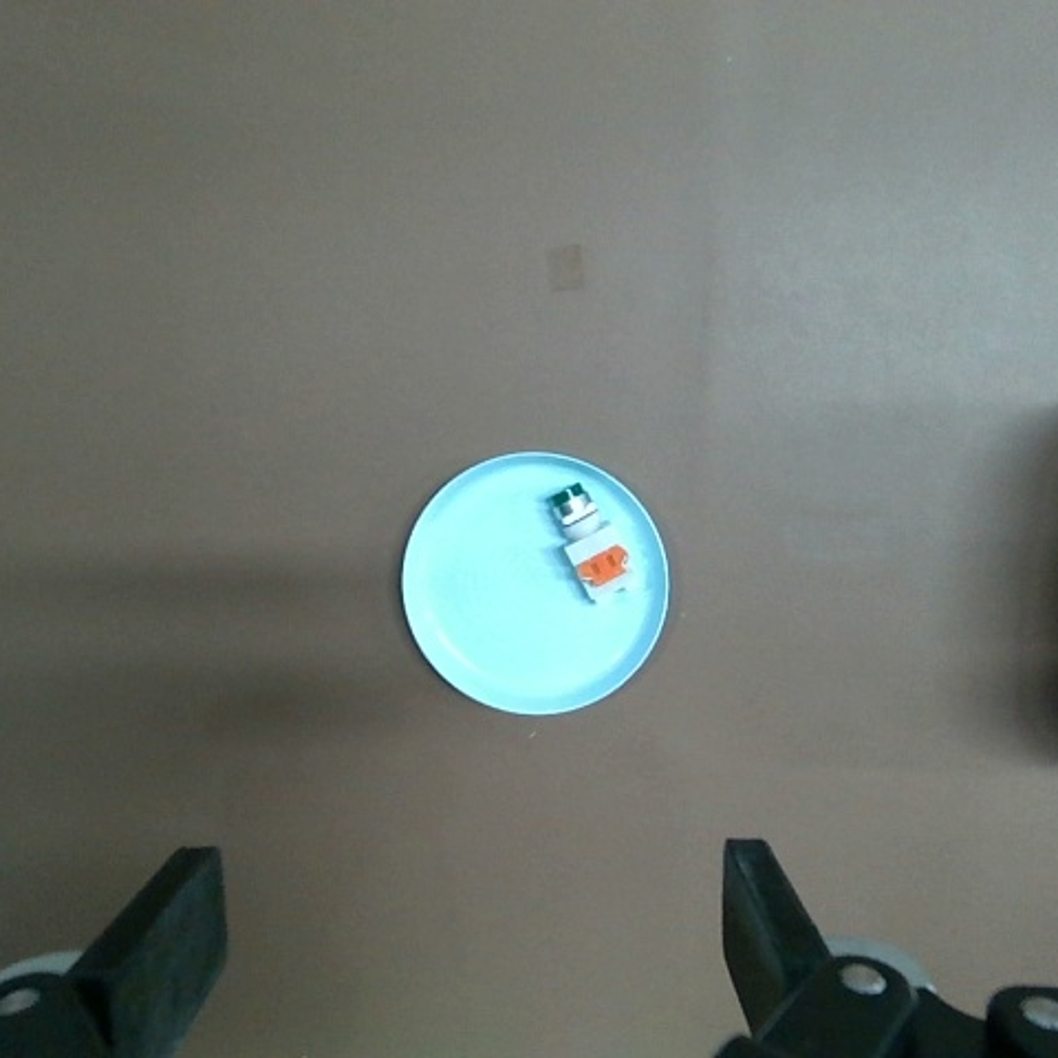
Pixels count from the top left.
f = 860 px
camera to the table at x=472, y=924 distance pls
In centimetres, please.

64.2

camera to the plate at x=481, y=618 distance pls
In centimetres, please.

60.2

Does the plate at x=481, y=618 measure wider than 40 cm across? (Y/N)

N

